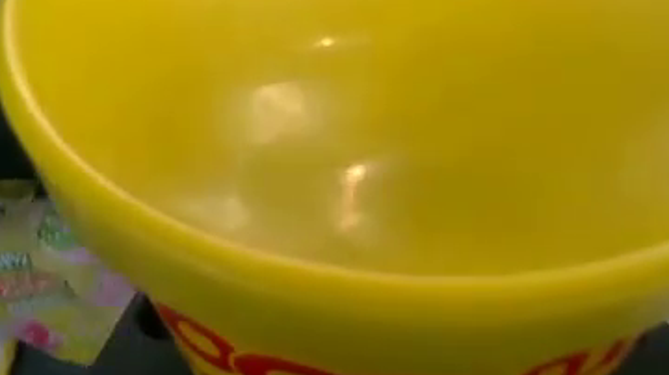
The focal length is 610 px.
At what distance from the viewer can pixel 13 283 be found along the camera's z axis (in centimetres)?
48.4

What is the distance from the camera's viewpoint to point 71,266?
45.9 cm

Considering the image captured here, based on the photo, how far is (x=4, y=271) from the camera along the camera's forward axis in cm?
47.5

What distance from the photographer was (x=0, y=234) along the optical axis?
459 millimetres

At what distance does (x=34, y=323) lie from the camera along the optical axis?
51.9 cm

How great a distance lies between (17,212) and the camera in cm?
45.1

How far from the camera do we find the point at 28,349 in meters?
0.59
